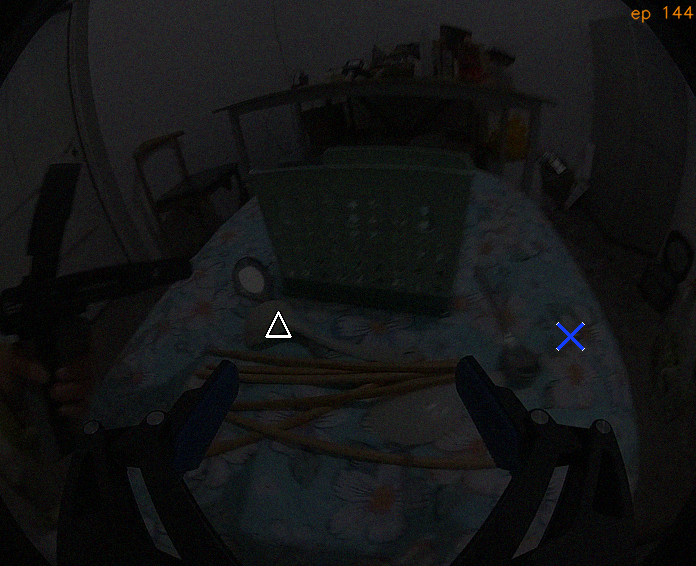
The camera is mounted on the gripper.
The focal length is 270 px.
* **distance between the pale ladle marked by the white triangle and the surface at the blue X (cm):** 28.2
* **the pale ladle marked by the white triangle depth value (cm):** 22.4
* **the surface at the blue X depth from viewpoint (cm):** 19.1
